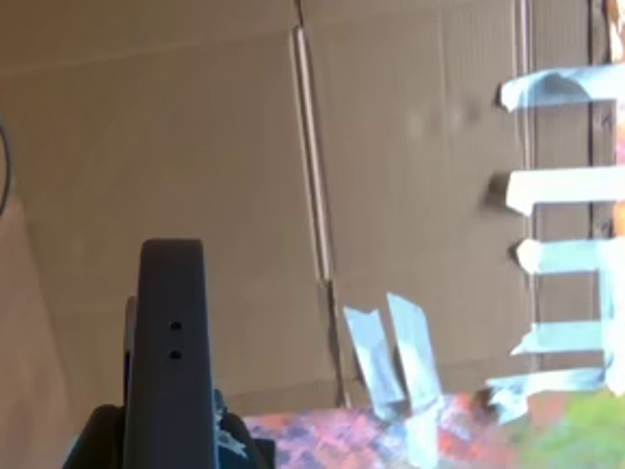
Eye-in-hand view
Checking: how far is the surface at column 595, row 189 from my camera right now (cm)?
About 111.0 cm
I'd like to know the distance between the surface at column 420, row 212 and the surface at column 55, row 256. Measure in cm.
About 55.2 cm
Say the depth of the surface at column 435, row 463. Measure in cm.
About 122.2 cm
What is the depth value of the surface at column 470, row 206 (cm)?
About 108.9 cm
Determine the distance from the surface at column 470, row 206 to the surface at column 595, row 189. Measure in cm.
About 18.2 cm
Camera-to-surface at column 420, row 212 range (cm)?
About 108.1 cm
